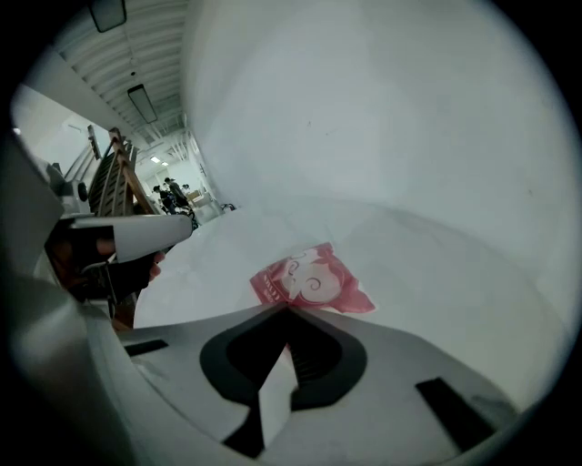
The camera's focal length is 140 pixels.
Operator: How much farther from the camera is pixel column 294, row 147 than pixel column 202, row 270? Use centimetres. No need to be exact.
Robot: ~14 cm
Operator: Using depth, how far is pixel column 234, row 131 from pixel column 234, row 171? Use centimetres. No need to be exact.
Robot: ~38 cm
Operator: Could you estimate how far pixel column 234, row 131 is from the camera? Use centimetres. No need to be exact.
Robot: ~66 cm
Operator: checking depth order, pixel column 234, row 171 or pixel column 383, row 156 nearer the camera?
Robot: pixel column 383, row 156
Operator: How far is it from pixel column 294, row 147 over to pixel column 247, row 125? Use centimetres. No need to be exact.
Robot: ~32 cm
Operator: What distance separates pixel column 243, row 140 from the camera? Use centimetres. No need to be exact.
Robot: ~63 cm
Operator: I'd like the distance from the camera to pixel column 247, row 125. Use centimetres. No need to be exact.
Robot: ~52 cm
